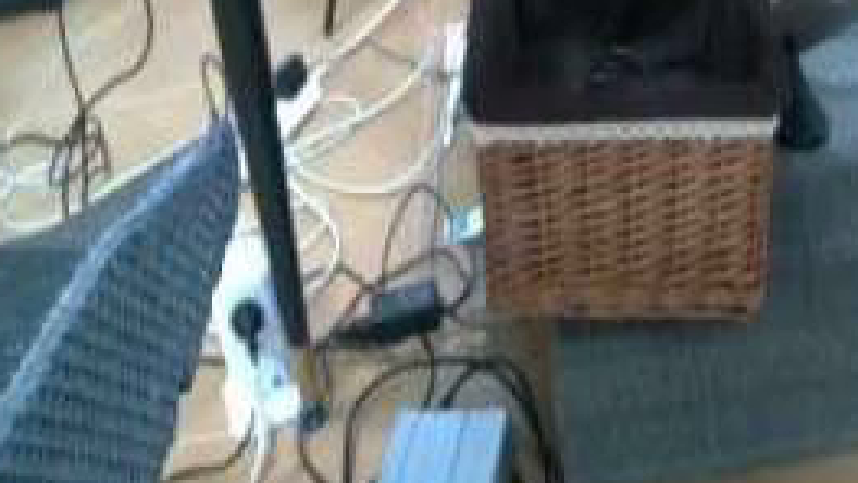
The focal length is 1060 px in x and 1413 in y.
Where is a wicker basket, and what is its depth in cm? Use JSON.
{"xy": [608, 220], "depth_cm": 106.3}
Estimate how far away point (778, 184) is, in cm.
127.2
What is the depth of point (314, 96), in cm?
182.6
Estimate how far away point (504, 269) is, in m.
1.087
